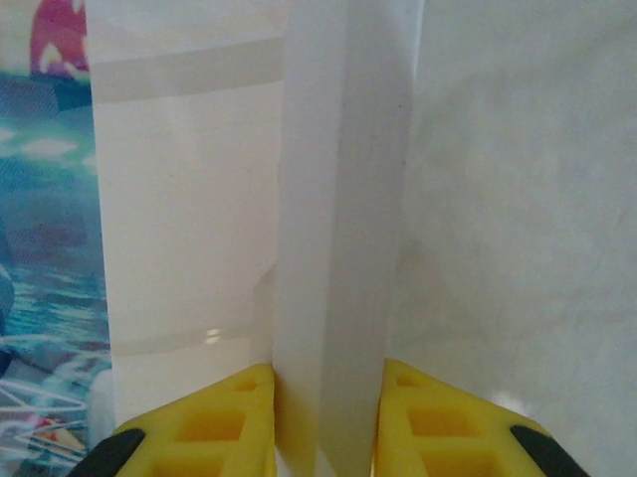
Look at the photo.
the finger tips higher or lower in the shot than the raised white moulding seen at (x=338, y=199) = lower
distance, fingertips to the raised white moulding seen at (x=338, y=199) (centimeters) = 4.9
